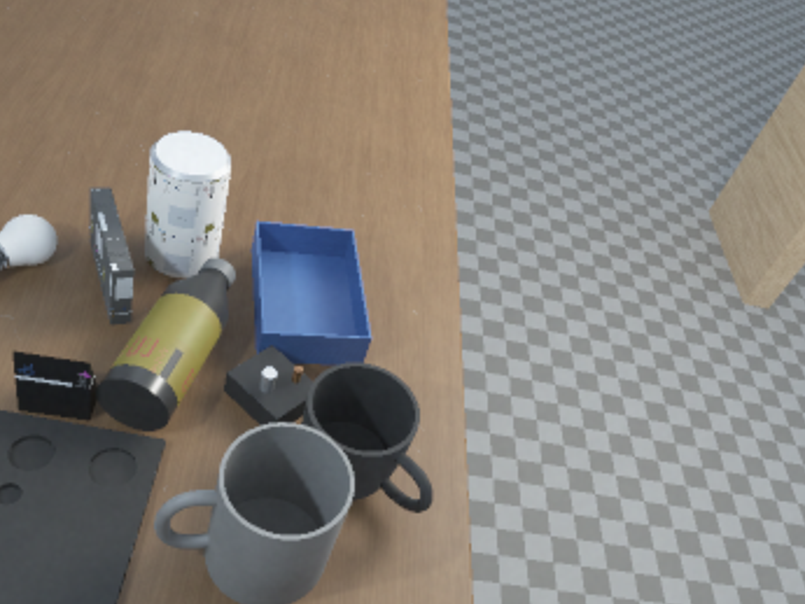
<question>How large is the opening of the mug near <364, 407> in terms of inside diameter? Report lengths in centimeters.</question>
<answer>8.0</answer>
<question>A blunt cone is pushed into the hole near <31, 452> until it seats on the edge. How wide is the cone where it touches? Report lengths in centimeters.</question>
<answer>3.0</answer>
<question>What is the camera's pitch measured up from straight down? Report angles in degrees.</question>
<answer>46</answer>
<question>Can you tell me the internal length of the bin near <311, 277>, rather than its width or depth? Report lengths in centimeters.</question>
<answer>13.7</answer>
